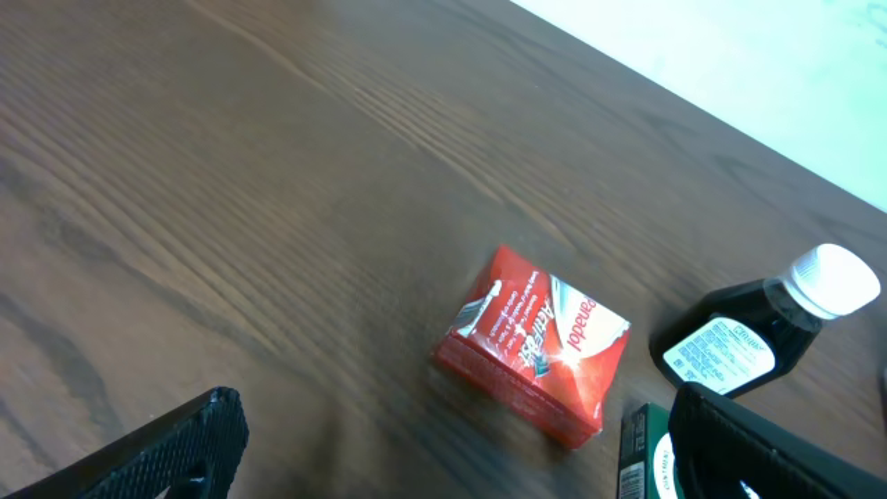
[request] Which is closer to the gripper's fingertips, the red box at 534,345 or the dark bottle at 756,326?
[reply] the red box
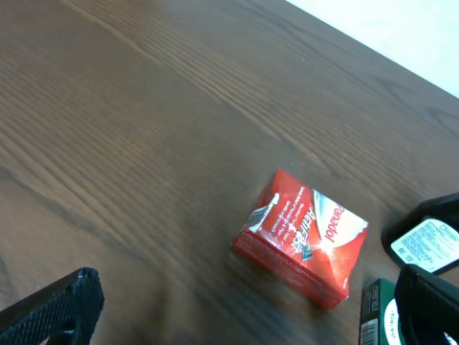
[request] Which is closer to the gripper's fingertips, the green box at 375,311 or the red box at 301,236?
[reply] the red box
